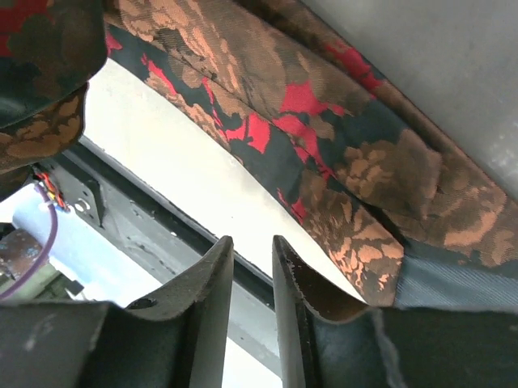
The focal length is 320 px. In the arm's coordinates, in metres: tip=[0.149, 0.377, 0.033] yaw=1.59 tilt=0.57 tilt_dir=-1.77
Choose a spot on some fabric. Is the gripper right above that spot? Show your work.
Fabric: at (371, 178)
Where the gripper would land: (274, 210)
Error right in the image ≈ 0.041 m
Error up in the image ≈ 0.047 m
Image right, in the arm's axes = (cos(yaw), sin(yaw)) = (cos(1.59), sin(1.59)) = (-0.019, 1.000)
Image up, in the arm's axes = (-sin(yaw), cos(yaw)) = (-1.000, -0.019)
Move = error right * image right + error up * image up = 0.041 * (-0.019, 1.000) + 0.047 * (-1.000, -0.019) = (-0.048, 0.040) m
New position = tip + move = (0.149, 0.377) + (-0.048, 0.040) = (0.101, 0.417) m
Length of the move = sqrt((-0.048)^2 + 0.040^2) = 0.062 m
Lined up (within 0.02 m)? 0.062 >= 0.02, so no
